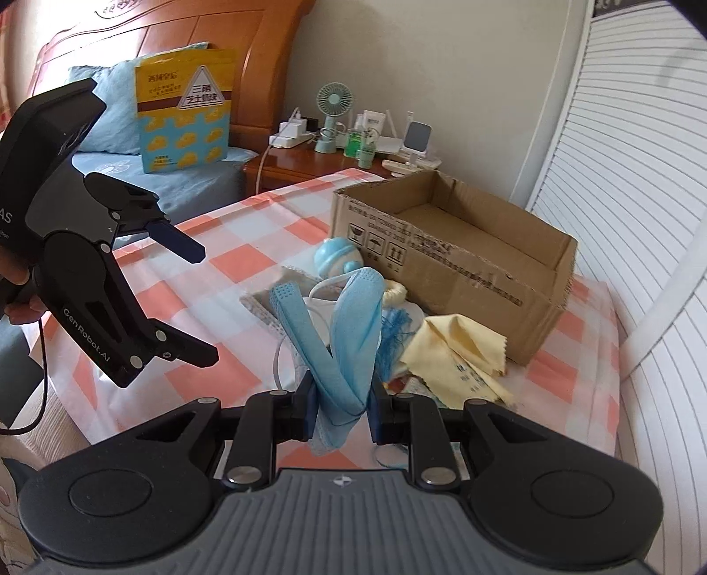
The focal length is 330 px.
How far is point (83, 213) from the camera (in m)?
0.143
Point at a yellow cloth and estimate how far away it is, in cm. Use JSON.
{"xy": [453, 352], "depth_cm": 26.2}
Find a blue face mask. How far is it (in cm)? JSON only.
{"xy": [342, 374], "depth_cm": 13.3}
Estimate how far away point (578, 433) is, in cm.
22.0
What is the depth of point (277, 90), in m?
0.787
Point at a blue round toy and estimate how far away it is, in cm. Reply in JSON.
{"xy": [337, 256], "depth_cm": 30.3}
